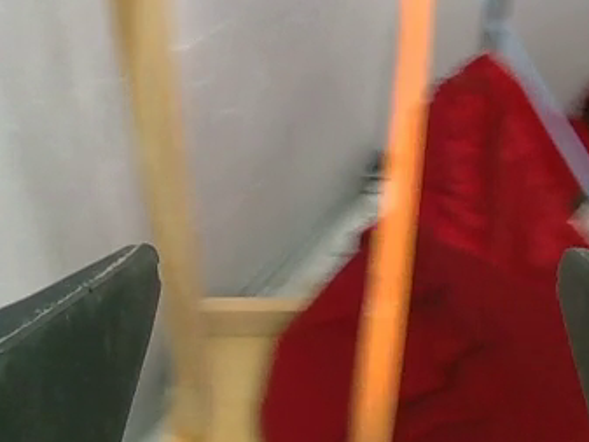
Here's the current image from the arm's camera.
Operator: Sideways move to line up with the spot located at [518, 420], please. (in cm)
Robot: 9.8 to the right
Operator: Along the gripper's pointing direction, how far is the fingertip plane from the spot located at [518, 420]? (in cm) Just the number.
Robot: 7.8
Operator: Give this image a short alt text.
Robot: Gripper view of red cloth and orange strip
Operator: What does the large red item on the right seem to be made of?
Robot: It seems to be made of fabric.
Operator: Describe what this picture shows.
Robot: A blurry close-up shows dark gripper fingers at the sides, an upright orange strip, red fabric, pale wooden pieces and a whitish-grey surface behind them.
